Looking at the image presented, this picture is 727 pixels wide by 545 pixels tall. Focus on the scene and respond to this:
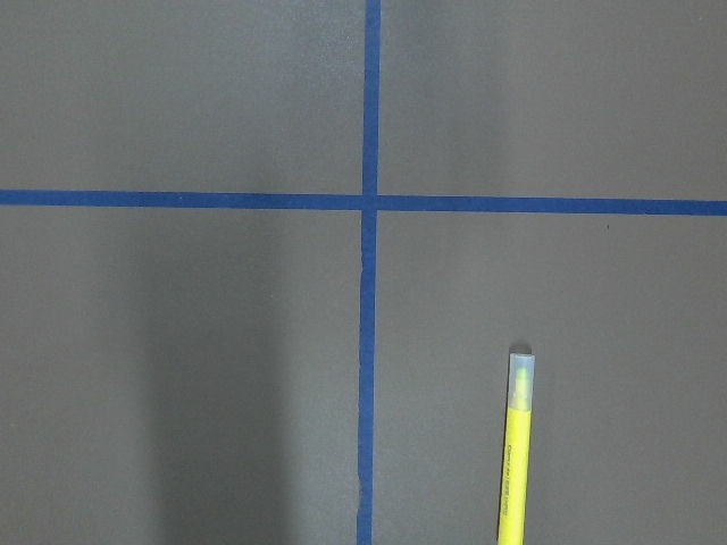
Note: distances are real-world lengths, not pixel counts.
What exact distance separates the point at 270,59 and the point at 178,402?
0.765 ft

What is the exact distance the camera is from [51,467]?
344 millimetres

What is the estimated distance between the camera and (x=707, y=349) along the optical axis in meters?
0.353

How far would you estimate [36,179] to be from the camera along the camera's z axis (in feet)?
1.115

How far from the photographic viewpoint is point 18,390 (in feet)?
1.122

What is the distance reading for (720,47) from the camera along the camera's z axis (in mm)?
349

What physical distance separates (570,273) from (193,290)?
0.821ft

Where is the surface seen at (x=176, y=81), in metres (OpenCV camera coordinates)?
(-0.122, -0.123, 0.341)

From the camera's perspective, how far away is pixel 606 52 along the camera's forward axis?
347mm

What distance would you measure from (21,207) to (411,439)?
0.298 m

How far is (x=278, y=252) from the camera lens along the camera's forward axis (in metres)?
0.345

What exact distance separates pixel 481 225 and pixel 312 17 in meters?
0.175

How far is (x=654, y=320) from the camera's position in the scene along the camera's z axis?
1.155ft

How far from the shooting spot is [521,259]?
1.145 ft

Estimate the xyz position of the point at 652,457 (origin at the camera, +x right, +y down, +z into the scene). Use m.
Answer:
(0.196, 0.126, 0.354)

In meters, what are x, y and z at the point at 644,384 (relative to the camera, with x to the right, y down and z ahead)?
(0.189, 0.077, 0.353)

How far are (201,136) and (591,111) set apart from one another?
0.258 metres

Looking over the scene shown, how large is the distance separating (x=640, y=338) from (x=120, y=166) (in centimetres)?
36.2
